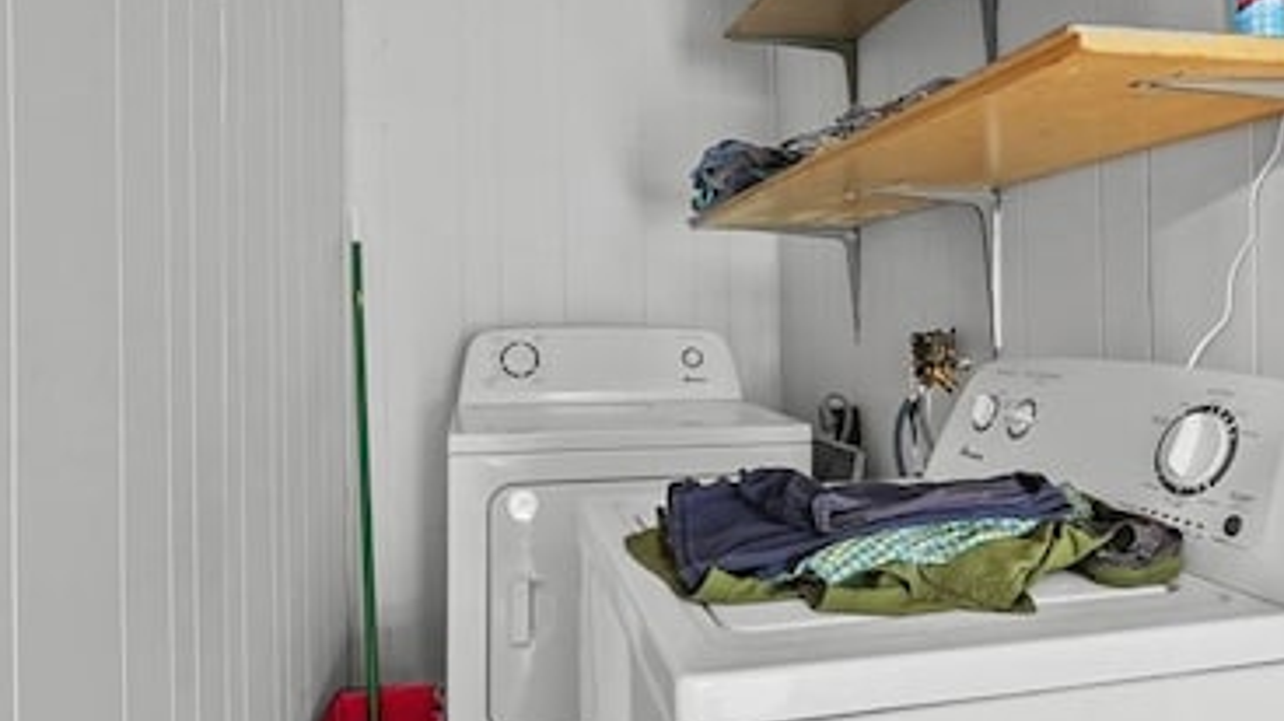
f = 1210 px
the pile of clothes on washer near column 893, row 544 depth: 111.4 cm.
the green folded garment near column 942, row 568 major axis length: 46.9 cm.
the white clothes dryer near column 530, row 558 range from camera: 218.2 cm.
